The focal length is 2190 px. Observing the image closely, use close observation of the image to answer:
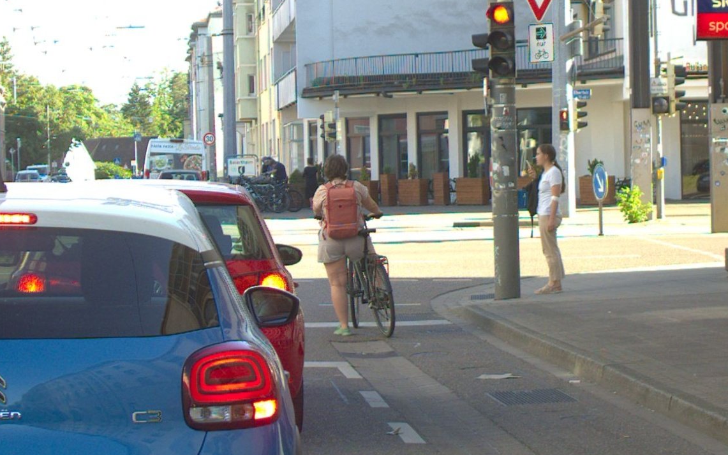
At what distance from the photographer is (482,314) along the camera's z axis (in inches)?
865

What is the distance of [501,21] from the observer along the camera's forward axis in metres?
74.3

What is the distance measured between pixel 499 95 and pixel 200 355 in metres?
64.5

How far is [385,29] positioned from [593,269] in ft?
146

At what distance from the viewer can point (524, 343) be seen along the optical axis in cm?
1913

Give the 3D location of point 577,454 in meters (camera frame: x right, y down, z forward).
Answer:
(1.15, 1.22, 11.87)

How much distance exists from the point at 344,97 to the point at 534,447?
203 feet

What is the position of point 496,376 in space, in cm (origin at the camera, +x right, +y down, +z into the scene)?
(98, 110, 1628)

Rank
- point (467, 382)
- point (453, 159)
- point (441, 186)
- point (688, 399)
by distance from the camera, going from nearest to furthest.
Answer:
point (688, 399), point (467, 382), point (441, 186), point (453, 159)

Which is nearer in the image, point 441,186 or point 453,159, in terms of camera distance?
point 441,186

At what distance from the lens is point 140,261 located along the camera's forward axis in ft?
19.3

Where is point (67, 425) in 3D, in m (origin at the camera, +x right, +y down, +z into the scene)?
(-0.76, 0.50, 5.60)

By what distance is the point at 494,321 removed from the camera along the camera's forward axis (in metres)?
21.2

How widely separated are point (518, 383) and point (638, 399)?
1377 millimetres

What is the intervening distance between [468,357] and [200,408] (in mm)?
12410

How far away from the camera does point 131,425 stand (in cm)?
559

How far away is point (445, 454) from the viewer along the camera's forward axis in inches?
474

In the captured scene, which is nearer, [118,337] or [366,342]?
[118,337]

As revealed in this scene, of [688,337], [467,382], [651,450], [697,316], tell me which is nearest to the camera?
[651,450]

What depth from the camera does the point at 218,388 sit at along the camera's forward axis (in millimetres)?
5882

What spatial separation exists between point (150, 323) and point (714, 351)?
10692mm

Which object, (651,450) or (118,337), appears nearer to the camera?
(118,337)

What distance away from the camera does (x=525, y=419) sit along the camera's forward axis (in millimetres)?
13603
